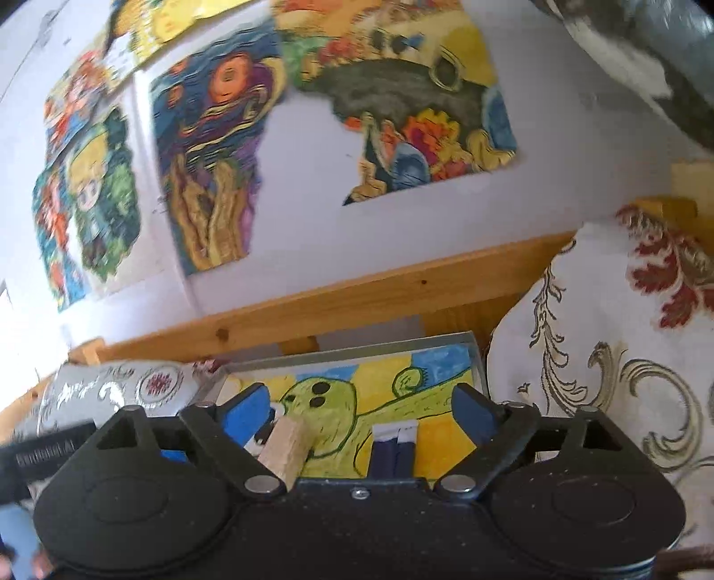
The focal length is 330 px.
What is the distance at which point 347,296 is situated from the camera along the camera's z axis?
398 mm

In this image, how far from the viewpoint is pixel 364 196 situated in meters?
0.42

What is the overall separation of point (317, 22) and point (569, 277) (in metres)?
0.46

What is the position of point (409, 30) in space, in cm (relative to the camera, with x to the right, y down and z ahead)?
(6.6, -37.2, 32.8)

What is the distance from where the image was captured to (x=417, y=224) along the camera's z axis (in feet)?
1.39

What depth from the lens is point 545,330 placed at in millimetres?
249

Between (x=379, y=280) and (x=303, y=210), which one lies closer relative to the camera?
(x=379, y=280)

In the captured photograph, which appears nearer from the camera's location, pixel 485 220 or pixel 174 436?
pixel 174 436

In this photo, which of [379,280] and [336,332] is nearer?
[379,280]

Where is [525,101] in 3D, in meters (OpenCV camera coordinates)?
(0.217, -0.269, 0.337)

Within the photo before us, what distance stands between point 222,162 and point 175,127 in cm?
12.5

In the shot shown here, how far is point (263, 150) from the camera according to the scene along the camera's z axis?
1.389 ft

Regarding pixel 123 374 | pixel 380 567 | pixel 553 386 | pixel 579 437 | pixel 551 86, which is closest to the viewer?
pixel 380 567

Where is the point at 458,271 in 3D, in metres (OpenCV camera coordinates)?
(0.109, -0.040, 0.361)

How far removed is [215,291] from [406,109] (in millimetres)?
398

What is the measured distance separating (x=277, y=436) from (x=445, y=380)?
0.604ft

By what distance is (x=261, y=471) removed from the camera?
61 mm

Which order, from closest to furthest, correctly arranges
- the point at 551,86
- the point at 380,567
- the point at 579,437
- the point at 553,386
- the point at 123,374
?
the point at 380,567 < the point at 579,437 < the point at 553,386 < the point at 551,86 < the point at 123,374

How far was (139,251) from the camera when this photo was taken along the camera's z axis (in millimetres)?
514

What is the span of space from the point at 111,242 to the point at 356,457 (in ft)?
2.00

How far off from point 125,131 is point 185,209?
0.775ft

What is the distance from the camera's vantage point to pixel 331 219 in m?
0.44

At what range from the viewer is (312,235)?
454mm
